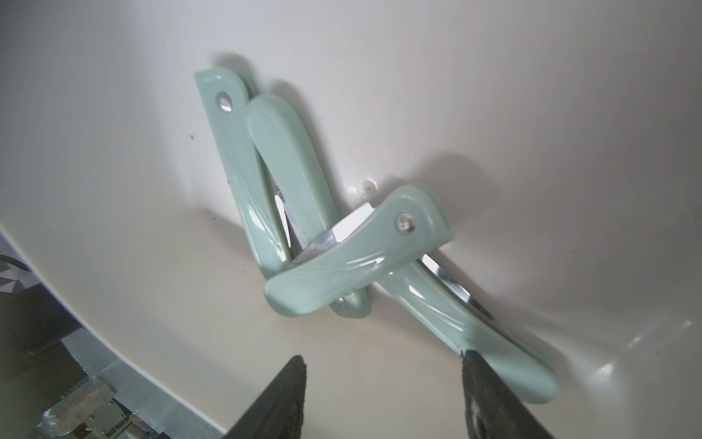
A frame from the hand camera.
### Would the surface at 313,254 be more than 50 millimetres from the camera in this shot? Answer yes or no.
yes

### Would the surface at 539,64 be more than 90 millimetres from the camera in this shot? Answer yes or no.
no

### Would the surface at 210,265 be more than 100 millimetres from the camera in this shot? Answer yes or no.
yes

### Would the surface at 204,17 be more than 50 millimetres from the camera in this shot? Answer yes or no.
yes

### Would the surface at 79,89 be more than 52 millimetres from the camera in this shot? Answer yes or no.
yes

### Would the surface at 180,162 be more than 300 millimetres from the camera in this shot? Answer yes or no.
no

